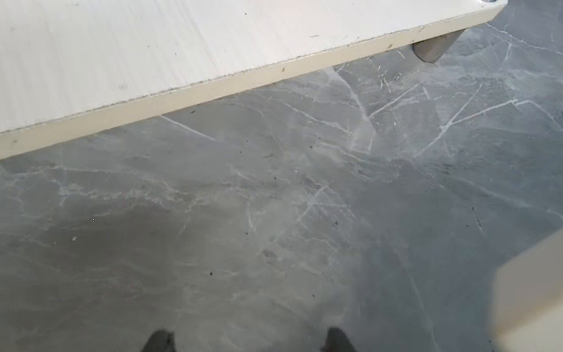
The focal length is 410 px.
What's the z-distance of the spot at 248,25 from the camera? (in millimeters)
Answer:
199 millimeters
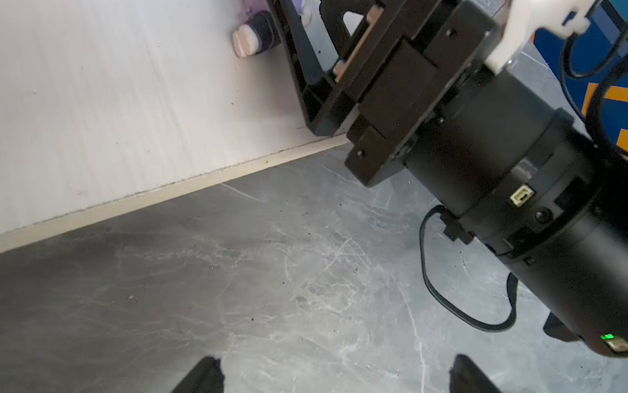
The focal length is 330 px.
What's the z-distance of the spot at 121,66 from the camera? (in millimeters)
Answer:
164 millimeters
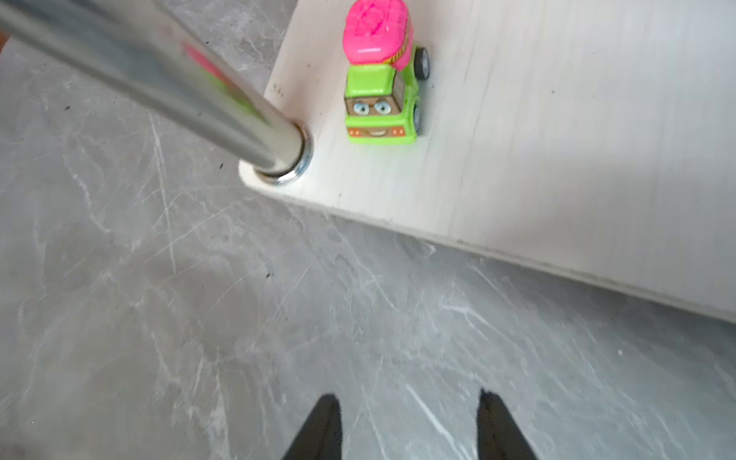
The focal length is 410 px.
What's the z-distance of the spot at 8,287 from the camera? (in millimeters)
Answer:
330 millimeters
